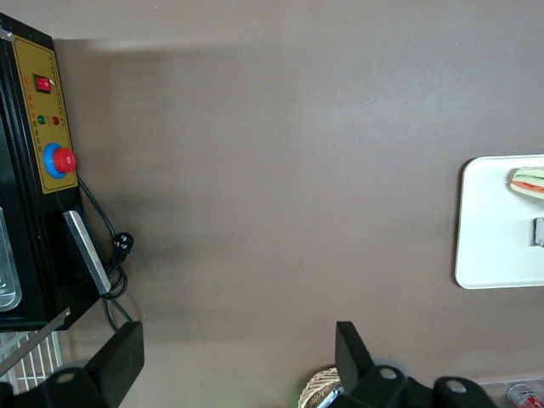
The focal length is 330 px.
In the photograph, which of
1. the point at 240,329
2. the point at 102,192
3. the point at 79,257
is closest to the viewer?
the point at 79,257

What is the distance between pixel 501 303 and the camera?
66.7 centimetres

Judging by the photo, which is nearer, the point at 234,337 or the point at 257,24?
the point at 257,24

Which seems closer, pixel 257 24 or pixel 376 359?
pixel 257 24

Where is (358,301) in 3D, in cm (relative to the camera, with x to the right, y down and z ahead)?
(16.7, 18.5, 65.7)

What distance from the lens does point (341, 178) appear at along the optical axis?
60.5cm

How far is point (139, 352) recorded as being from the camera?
13.3 centimetres

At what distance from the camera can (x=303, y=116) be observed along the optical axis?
0.581m

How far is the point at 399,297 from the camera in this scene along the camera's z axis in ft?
2.159

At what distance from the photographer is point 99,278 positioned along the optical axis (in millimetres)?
550

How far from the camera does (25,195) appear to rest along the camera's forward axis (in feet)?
1.489

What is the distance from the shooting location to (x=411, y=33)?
0.556 metres

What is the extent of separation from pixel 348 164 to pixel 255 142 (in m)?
0.174

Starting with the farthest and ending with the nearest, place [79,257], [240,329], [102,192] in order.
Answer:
[240,329]
[102,192]
[79,257]

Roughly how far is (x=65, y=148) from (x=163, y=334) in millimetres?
393

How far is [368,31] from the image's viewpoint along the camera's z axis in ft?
1.819

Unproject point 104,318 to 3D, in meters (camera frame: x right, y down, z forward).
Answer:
(-0.341, 0.220, 0.656)

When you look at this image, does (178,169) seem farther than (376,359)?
No

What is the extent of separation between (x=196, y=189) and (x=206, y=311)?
24.5 centimetres

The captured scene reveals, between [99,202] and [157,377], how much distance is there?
0.380m

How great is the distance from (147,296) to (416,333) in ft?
1.799

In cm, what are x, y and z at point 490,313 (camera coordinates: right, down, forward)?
(44.3, 21.4, 67.0)

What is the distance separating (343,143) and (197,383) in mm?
569
